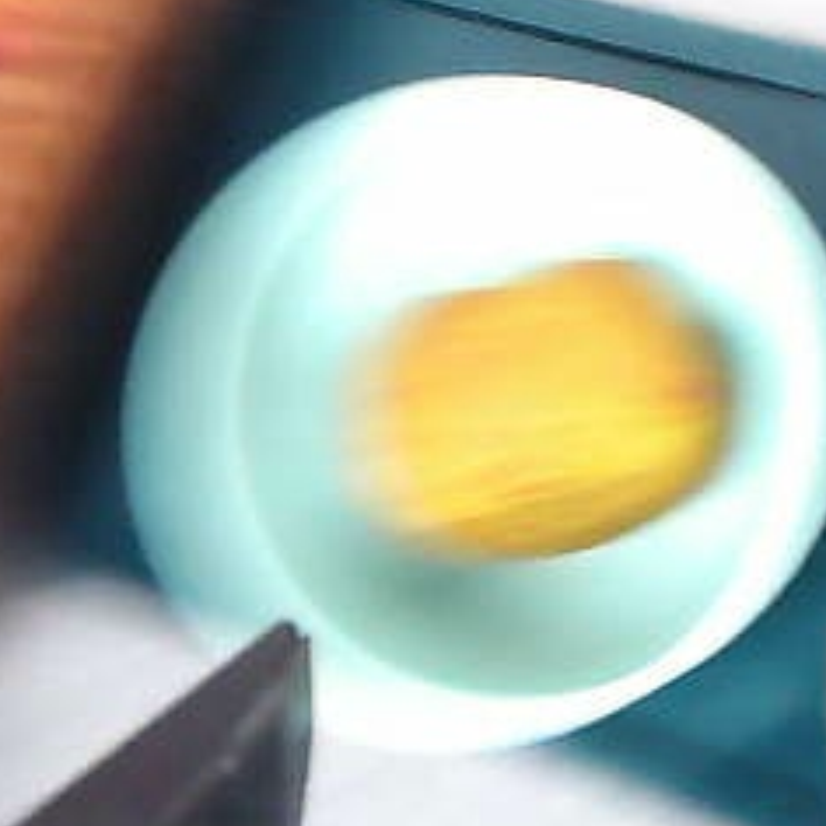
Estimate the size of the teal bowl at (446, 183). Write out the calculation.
True span ≈ 12.5 cm
Edge pixels: (267, 625), (740, 152)
Span in the image = √((740 − 267)² + (625 − 152)²) = 669 px
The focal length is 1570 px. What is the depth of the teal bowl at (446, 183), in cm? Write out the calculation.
Distance = focal length × true span ÷ span in the image = 1570 × 12.5 ÷ 669 = 29.3 cm
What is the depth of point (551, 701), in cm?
27.3
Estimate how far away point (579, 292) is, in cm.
29.6
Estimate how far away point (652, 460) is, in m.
0.285
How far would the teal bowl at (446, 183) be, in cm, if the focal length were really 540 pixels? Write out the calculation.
Distance = focal length × true span ÷ span in the image = 540 × 12.5 ÷ 669 = 10.1 cm
